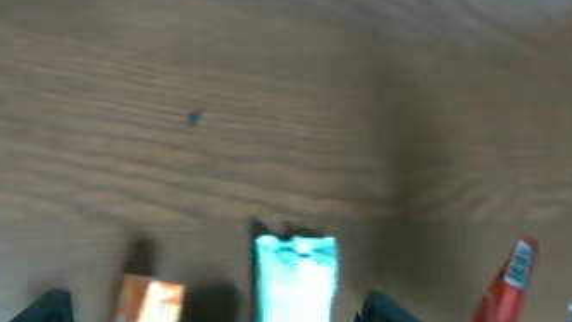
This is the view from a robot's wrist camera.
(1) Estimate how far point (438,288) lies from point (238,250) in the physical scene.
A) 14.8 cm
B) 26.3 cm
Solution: B
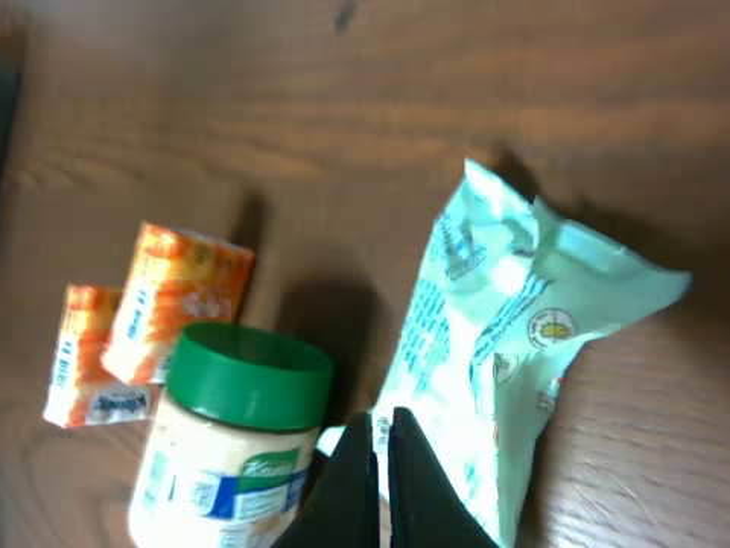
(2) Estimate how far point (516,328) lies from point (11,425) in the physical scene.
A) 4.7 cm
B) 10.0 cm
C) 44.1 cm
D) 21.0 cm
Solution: C
